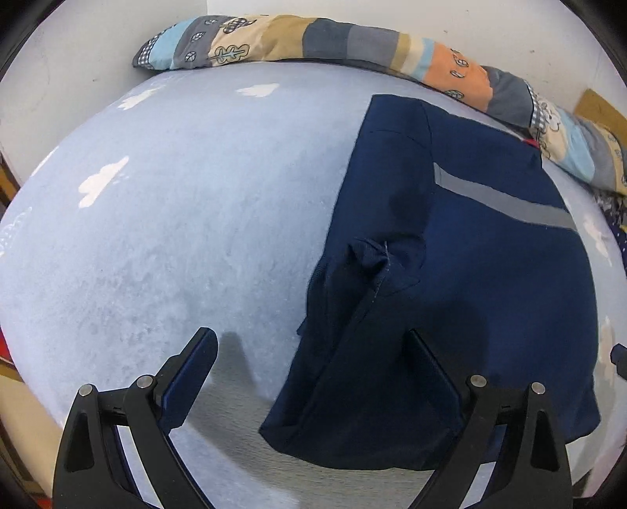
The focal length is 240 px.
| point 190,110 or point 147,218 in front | Point 147,218 |
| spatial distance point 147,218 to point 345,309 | 18.6 centimetres |
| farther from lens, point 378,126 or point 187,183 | Point 187,183 |
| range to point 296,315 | 13.9 centimetres |
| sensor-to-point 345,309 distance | 9.5 centimetres |
